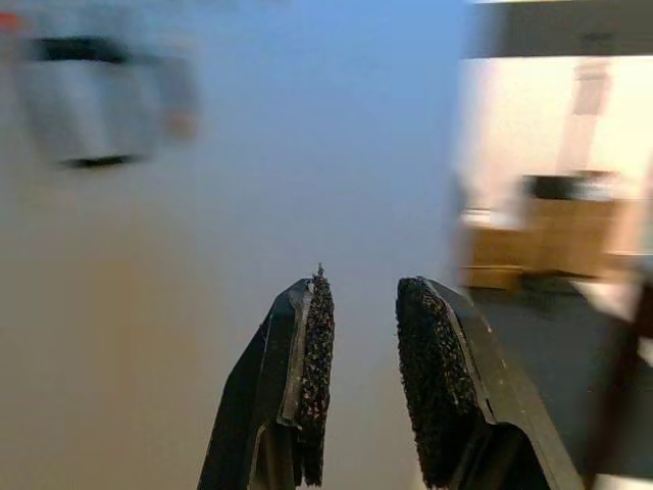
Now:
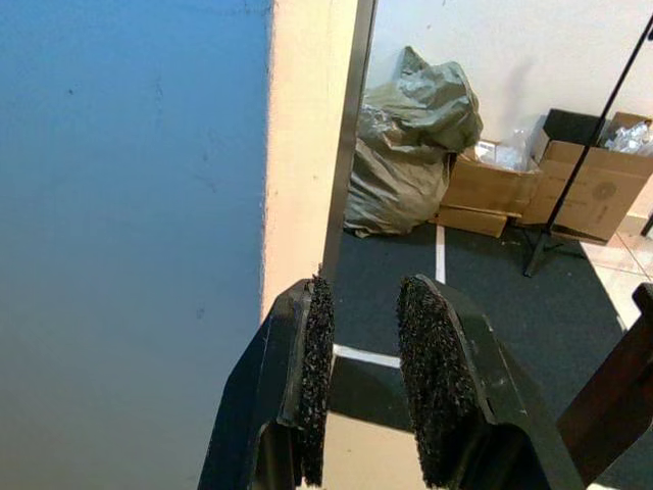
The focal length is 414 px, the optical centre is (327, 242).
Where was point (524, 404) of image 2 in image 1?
on the gripper
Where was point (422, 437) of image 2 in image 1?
on the gripper
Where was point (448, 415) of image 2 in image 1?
on the gripper
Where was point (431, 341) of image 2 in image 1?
on the gripper
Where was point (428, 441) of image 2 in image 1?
on the gripper
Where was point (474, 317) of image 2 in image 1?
on the gripper
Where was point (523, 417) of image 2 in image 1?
on the gripper
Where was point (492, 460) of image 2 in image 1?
on the gripper
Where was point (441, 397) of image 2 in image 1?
on the gripper
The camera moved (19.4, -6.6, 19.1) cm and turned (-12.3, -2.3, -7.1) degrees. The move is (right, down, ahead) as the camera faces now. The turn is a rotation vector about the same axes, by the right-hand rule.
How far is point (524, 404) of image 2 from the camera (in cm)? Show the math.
Match in image 1: it moves with the camera, so can't triangulate
Depth by eye ≈ 6.7 cm
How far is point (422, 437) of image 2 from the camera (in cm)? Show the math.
Match in image 1: it moves with the camera, so can't triangulate
Depth by eye ≈ 8.1 cm
